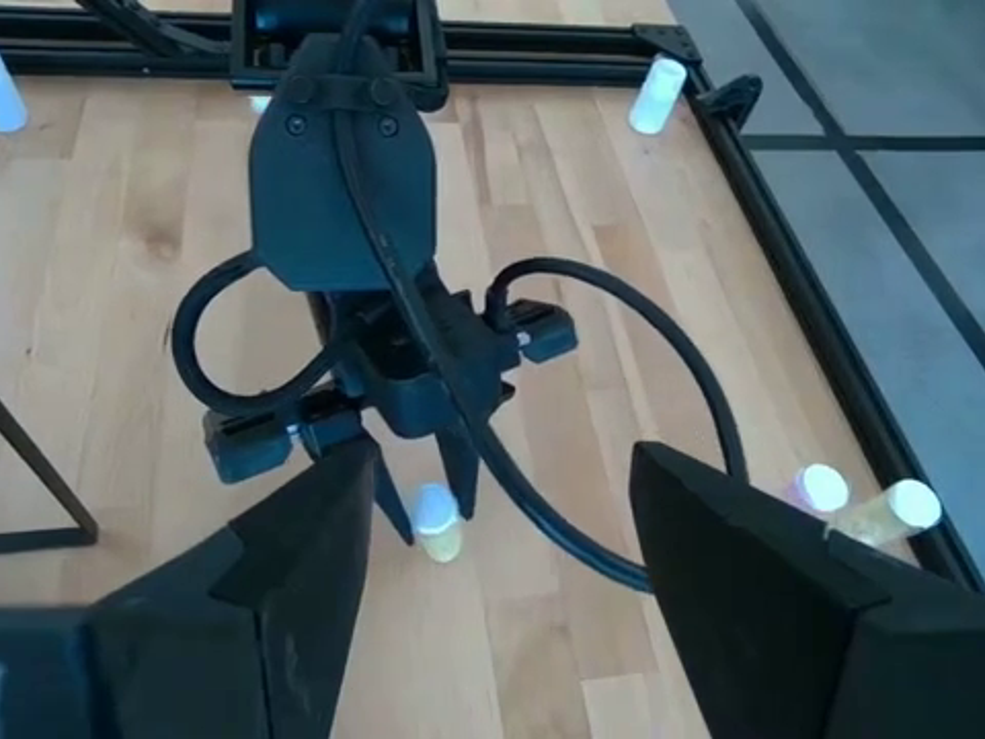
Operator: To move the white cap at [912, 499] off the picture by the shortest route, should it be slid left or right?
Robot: Right
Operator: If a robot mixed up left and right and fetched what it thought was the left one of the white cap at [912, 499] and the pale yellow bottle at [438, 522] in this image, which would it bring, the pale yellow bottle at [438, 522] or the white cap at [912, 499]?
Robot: The white cap
